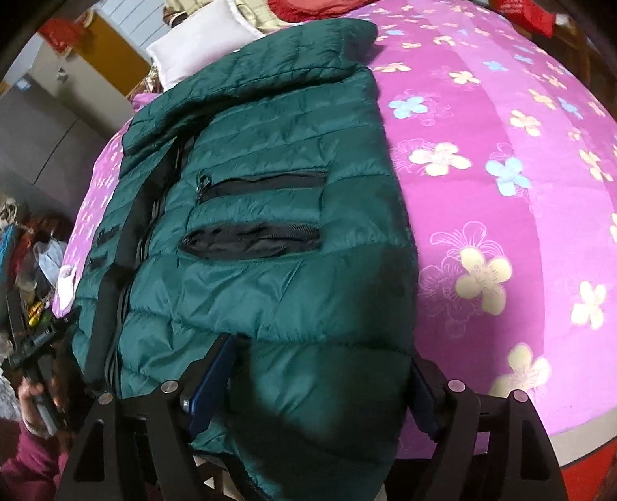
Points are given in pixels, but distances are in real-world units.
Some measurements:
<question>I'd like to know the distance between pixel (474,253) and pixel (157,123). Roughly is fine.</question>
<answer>16 in</answer>
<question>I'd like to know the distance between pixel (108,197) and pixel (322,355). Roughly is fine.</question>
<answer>26 in</answer>
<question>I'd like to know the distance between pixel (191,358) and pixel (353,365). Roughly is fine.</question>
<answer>4 in</answer>
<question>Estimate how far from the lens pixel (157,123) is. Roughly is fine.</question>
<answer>11 in</answer>
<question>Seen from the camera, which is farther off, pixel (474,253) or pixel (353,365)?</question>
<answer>pixel (474,253)</answer>
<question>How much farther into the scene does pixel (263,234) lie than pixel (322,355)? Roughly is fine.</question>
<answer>2 in</answer>
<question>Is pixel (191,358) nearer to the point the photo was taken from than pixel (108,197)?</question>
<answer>yes</answer>
